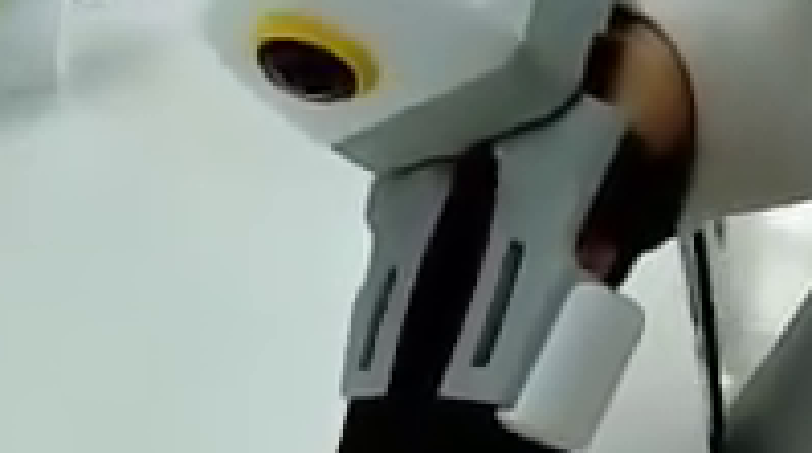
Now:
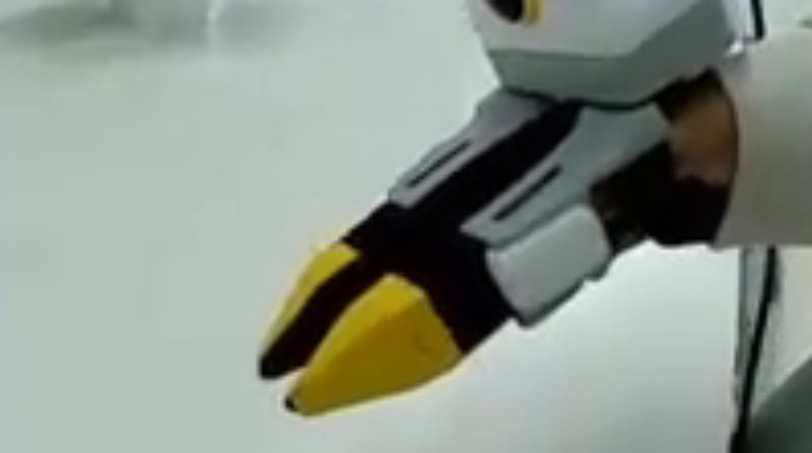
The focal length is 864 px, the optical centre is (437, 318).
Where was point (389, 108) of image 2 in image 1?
[253, 128]
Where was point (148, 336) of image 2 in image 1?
out of view
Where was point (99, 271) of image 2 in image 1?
out of view
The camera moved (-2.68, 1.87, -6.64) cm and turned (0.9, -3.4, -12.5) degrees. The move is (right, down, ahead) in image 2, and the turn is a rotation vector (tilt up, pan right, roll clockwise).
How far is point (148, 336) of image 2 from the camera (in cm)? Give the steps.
Match in image 1: out of view, so can't triangulate
Depth: about 35.9 cm
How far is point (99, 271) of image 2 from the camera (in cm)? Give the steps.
Match in image 1: out of view, so can't triangulate
Depth: about 40.0 cm
